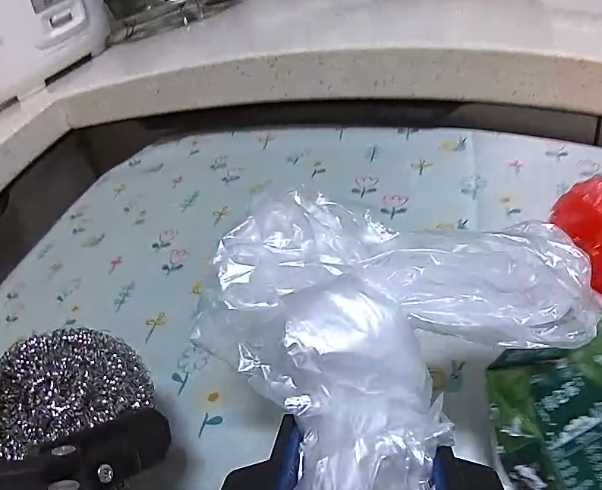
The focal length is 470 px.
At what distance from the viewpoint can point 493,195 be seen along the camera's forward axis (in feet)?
0.85

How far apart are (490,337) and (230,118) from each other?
1.128 ft

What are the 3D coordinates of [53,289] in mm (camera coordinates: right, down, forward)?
(-175, 25, 298)

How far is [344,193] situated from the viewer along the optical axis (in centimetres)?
29.3

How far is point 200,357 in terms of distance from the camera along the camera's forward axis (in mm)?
214

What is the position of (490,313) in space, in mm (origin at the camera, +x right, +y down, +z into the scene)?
(43, 15, 100)

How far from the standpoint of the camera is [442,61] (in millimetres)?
292

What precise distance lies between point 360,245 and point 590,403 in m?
0.08

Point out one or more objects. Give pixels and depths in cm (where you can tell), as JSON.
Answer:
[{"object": "rice cooker", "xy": [19, 8], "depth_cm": 43.7}, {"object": "green milk carton", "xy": [588, 449], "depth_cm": 10.2}, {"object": "crumpled clear plastic bag", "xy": [353, 335]}, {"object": "stone counter", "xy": [360, 61], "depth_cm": 31.5}]

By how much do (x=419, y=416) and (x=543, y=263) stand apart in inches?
1.89

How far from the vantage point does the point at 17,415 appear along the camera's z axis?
0.13 metres

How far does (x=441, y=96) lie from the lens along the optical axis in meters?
0.31

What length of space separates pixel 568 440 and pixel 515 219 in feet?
0.50

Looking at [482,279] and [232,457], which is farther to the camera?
[232,457]

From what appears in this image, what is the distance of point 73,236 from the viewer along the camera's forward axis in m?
0.35

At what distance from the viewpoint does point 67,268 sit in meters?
0.32

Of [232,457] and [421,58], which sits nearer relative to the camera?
[232,457]

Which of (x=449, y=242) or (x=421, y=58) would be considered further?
(x=421, y=58)
